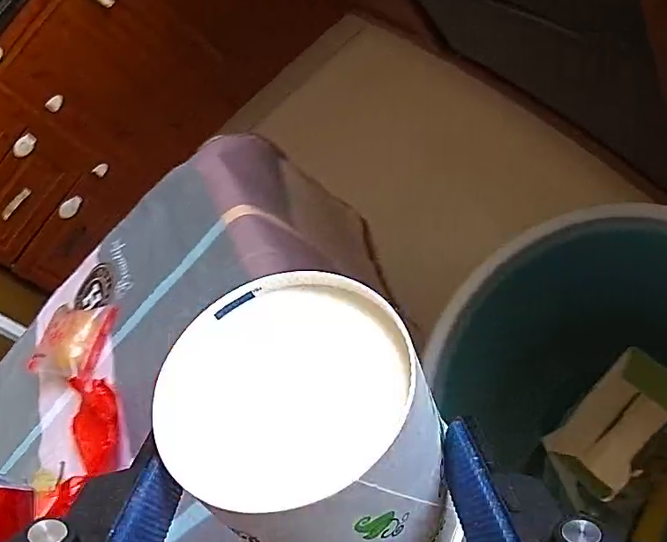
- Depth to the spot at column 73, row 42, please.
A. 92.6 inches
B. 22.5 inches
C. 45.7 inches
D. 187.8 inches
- C
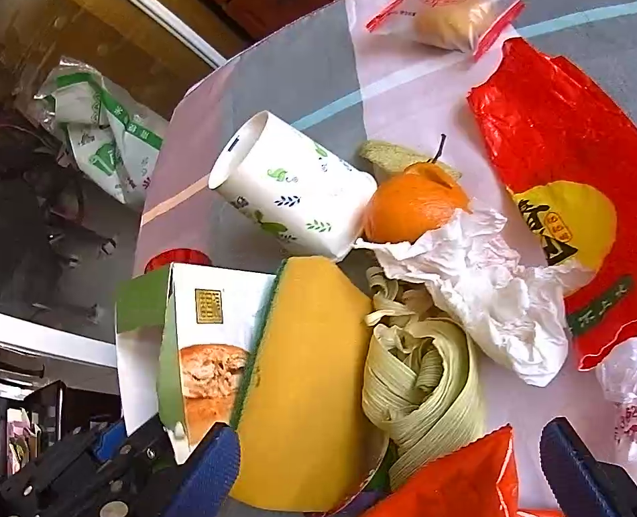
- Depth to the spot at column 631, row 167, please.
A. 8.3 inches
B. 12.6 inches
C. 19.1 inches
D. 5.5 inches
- D
